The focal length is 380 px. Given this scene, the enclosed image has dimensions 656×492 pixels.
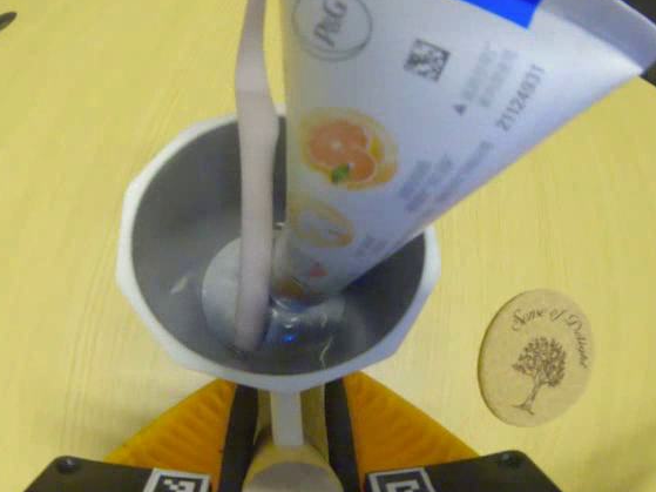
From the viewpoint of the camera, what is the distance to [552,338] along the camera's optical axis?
0.740 feet

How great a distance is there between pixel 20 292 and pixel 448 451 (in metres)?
0.237

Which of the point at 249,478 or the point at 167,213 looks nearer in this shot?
the point at 249,478

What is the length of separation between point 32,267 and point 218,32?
254 millimetres

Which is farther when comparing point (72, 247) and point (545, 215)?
point (545, 215)

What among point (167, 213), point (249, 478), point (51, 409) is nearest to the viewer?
point (249, 478)

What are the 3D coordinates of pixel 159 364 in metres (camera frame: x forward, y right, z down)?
(0.176, -0.088, 0.073)

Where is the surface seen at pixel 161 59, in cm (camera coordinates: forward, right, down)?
(24.1, -13.0, -16.7)

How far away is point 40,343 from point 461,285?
0.260 m

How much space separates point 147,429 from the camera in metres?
0.093

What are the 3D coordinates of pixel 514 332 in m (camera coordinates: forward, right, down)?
(0.223, 0.125, 0.067)

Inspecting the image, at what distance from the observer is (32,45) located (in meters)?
0.228

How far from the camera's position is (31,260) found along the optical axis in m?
0.179

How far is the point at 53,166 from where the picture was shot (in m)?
0.200

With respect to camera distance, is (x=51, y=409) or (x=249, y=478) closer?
(x=249, y=478)

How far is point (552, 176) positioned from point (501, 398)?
20.2 centimetres

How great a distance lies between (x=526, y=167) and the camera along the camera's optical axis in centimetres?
27.0

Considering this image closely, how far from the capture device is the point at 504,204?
0.254 metres

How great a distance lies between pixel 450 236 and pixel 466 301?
0.049 m

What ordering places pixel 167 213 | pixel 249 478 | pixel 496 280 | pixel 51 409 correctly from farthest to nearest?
pixel 496 280
pixel 51 409
pixel 167 213
pixel 249 478

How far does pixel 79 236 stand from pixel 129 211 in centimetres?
13.9

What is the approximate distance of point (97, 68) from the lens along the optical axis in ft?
0.756

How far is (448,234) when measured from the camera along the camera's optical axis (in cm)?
23.9
